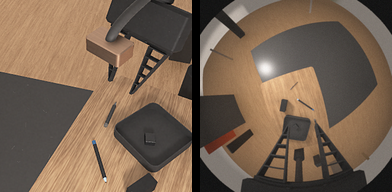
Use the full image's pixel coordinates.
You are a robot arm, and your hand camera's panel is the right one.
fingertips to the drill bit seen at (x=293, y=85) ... 12 inches
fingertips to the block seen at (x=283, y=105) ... 11 inches
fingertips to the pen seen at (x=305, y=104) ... 11 inches
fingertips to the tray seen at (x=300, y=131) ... 14 inches
